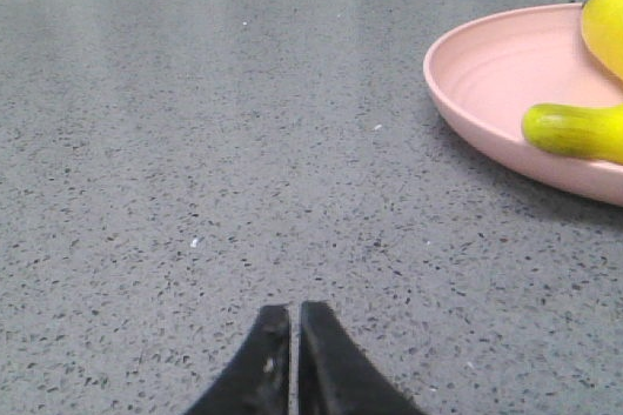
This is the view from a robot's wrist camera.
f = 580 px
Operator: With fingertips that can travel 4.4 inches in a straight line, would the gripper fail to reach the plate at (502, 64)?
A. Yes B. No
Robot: A.
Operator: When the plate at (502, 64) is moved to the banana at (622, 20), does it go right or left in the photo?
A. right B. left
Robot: A.
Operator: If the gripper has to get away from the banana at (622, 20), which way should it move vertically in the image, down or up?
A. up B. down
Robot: B.
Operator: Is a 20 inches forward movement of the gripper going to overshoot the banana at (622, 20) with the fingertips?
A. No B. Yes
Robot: B.
